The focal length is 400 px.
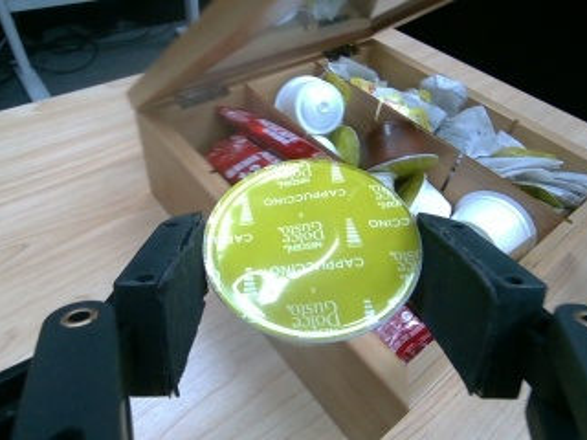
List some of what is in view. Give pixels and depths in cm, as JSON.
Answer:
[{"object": "yellow-green foil lid", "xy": [314, 248], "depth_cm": 8.8}]

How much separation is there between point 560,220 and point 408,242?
184mm

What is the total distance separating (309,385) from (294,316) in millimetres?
151

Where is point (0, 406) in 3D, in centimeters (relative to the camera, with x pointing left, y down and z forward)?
(4.5, 2.9, 5.8)

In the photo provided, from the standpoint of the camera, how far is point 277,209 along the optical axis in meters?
0.10

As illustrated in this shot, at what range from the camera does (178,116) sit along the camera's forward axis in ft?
0.86

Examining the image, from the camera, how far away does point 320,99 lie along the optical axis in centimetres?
28.0

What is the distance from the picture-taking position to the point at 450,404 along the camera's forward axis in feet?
0.73

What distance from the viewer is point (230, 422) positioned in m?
0.20

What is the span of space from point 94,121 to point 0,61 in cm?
164.8

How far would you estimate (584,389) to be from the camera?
0.05 meters

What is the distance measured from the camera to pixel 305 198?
0.10 meters

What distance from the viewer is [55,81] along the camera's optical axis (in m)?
1.53

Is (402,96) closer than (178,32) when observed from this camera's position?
Yes

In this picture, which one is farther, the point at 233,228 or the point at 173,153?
the point at 173,153

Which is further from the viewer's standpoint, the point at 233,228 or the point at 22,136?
the point at 22,136

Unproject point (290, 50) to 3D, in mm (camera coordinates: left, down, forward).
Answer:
(2, -125, 292)

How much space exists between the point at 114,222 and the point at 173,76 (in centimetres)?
12.4
